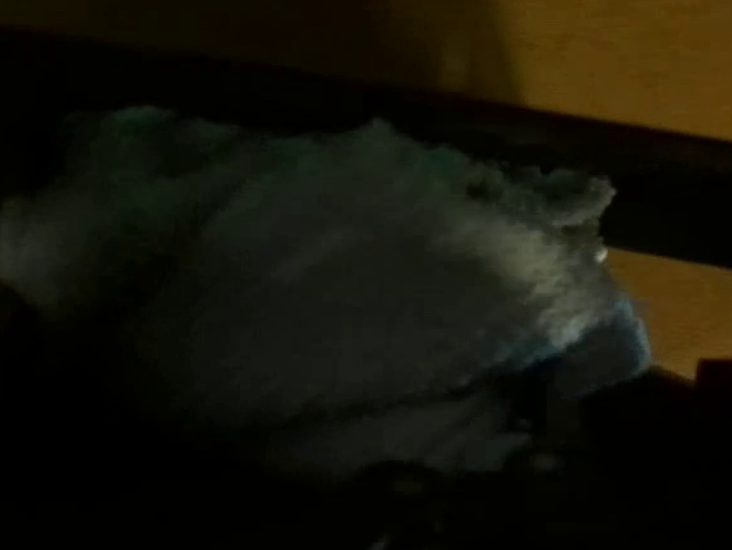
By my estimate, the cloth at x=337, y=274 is 0.168 m from the camera.
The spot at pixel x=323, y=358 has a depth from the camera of 0.166 m.
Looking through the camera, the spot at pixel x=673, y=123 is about 0.284 m away.
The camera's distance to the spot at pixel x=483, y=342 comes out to 0.166 m.
